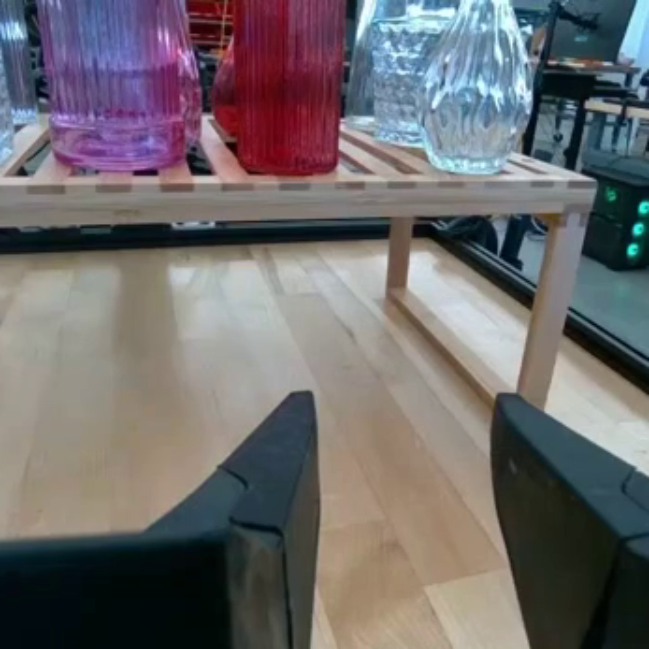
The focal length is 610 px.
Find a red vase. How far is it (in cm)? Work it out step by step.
Position in the image: (288, 30)
Edge pixels: (236, 87), (339, 87)
Span in the image = 339 - 236 = 103 px
True span ≈ 5.1 cm
Distance = focal length × true span / span in the image = 610 × 5.1 / 103 = 30.2 cm
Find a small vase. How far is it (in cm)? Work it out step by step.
Position in the image: (475, 101)
Edge pixels: (425, 86), (530, 86)
Span in the image = 530 - 425 = 105 px
True span ≈ 5.5 cm
Distance = focal length × true span / span in the image = 610 × 5.5 / 105 = 32.0 cm
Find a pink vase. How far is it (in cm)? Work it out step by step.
Position in the image: (115, 40)
Edge pixels: (51, 85), (187, 85)
Span in the image = 187 - 51 = 136 px
True span ≈ 6.2 cm
Distance = focal length × true span / span in the image = 610 × 6.2 / 136 = 27.8 cm
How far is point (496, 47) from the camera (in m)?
0.31
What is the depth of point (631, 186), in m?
3.50
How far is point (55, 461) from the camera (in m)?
0.34
